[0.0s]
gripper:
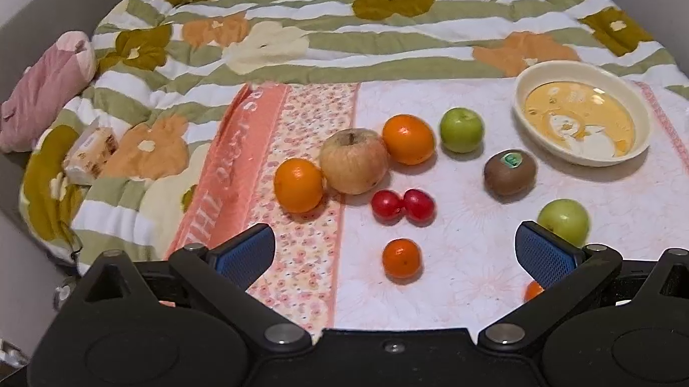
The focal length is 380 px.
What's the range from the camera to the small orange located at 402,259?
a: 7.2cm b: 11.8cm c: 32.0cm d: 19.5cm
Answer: c
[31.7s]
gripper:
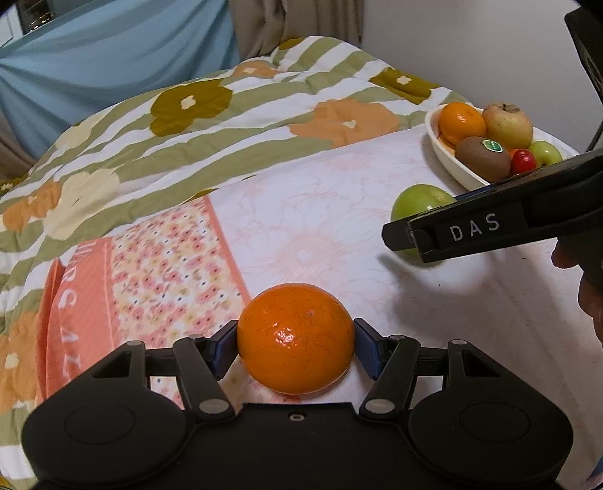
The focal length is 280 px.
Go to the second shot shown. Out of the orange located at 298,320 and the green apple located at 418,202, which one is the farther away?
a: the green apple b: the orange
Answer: a
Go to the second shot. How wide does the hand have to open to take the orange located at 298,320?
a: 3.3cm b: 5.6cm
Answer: b
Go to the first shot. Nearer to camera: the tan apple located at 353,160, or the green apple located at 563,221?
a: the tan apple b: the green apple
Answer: b
